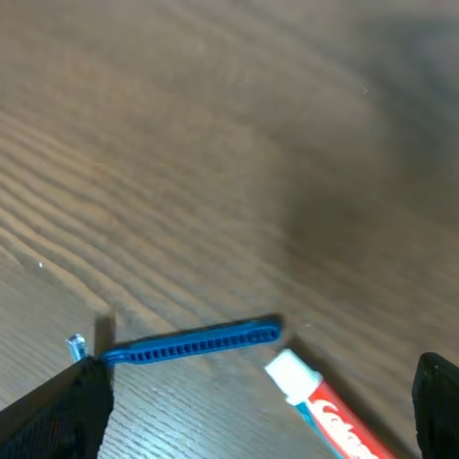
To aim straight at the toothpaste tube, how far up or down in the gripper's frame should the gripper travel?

On the wrist cam picture, the toothpaste tube is away from where the fingers aim, vertically, by 96 millimetres down.

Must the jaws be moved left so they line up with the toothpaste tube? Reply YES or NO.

NO

